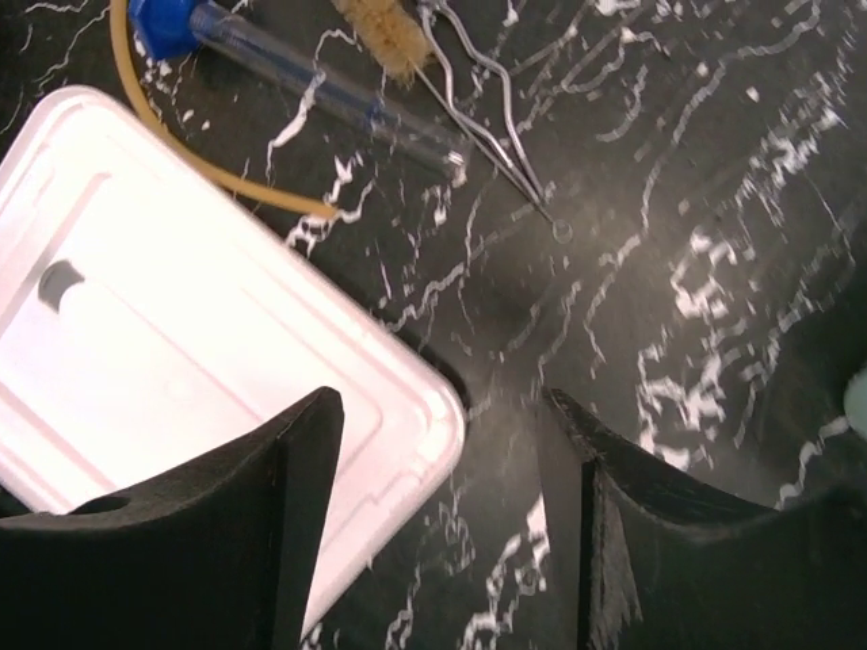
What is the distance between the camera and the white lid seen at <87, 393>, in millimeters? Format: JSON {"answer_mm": 341}
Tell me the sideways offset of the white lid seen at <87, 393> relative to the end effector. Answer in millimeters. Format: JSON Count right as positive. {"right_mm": -212}
